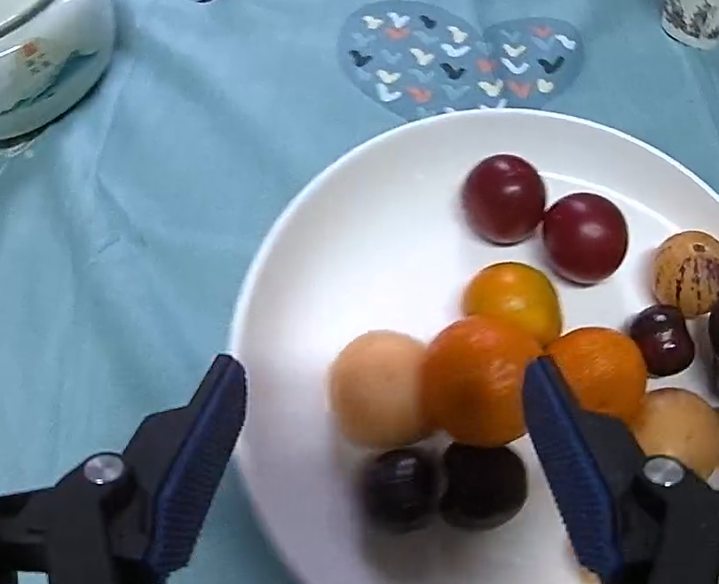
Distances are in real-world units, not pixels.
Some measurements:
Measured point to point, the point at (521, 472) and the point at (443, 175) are 0.140 m apart.
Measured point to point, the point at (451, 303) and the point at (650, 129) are 0.183 m apart.
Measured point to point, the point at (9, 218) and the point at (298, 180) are 0.162 m apart.
